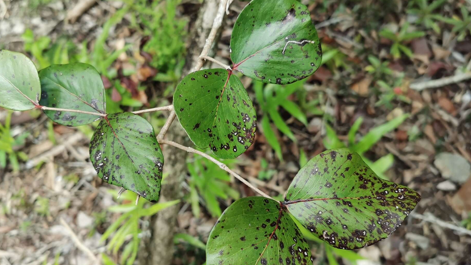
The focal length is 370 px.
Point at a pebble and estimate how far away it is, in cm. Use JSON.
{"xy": [453, 167], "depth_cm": 35.6}
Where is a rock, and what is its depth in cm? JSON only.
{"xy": [370, 264], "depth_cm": 34.2}
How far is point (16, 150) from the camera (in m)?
0.373
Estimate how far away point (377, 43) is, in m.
0.379
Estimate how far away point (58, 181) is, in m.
0.372
